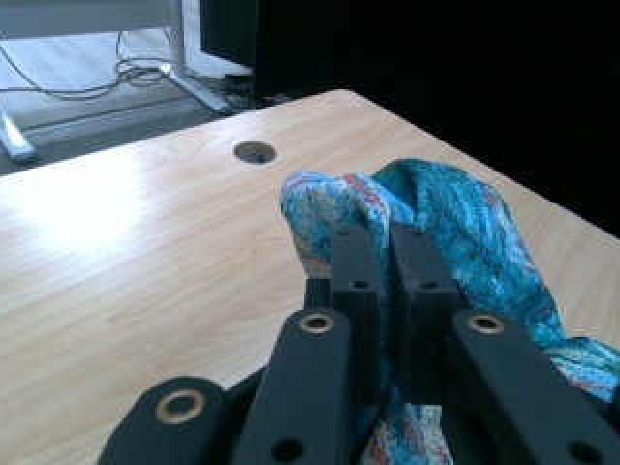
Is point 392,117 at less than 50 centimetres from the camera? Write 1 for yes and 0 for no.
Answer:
0
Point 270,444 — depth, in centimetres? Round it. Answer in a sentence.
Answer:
In camera coordinates, point 270,444 has a depth of 5 centimetres.
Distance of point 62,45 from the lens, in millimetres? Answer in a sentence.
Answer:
Relative to the camera, point 62,45 sits at a depth of 2176 millimetres.
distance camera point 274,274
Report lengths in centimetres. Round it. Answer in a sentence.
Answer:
From the lens, point 274,274 is about 36 centimetres away.
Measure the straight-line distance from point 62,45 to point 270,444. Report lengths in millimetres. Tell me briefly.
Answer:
Straight-line distance, point 62,45 to point 270,444: 2633 millimetres.
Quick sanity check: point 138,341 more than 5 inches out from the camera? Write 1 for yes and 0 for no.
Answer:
1
